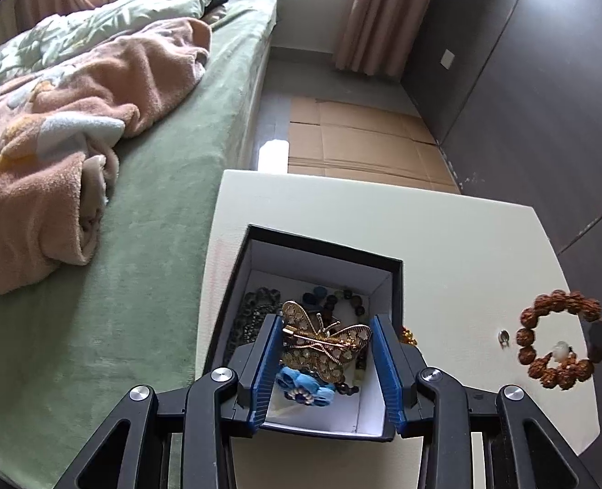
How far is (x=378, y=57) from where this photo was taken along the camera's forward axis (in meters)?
1.270

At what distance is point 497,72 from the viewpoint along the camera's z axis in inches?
27.27

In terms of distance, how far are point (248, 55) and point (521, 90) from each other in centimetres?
82.9

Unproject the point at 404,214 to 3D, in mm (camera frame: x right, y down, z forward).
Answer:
(107, -31, 278)

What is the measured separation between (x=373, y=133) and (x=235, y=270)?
3.682ft

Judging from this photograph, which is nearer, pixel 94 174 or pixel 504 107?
pixel 94 174

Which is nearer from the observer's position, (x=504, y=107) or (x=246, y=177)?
(x=246, y=177)

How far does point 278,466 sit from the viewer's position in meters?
0.144

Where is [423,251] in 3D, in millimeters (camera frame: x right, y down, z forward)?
(119, 7, 256)

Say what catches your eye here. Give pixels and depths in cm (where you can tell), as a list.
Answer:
- gold butterfly brooch (323, 340): 15.5 cm
- bracelet (557, 338)
- table (461, 250): 26.3 cm
- open black jewelry box (323, 257): 18.5 cm

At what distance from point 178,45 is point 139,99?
0.188 meters

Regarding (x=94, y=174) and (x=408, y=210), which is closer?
(x=94, y=174)

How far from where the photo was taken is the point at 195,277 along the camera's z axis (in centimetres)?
21.6

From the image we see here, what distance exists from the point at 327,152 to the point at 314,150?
0.050 metres

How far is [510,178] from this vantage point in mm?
711

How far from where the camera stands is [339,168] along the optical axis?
0.959 metres

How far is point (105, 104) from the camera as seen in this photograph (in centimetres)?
24.4

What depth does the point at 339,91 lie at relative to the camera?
1287 mm
